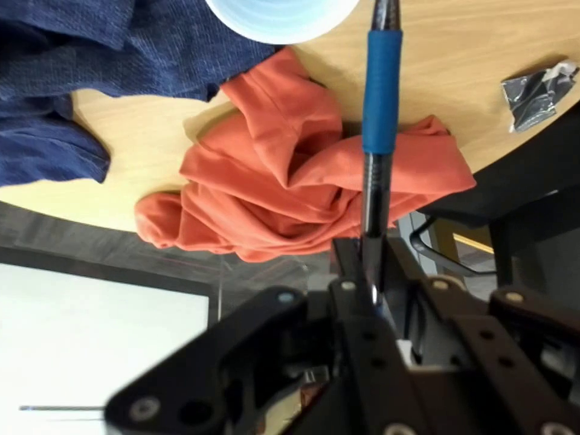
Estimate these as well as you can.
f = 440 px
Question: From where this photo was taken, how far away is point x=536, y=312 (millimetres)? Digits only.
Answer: 114

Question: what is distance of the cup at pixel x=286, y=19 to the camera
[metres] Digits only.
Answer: 0.309

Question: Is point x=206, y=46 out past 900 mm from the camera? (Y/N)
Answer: N

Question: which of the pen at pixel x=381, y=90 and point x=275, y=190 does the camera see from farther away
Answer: point x=275, y=190

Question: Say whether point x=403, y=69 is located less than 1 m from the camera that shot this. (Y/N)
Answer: Y

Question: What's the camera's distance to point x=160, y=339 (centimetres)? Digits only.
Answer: 316.5

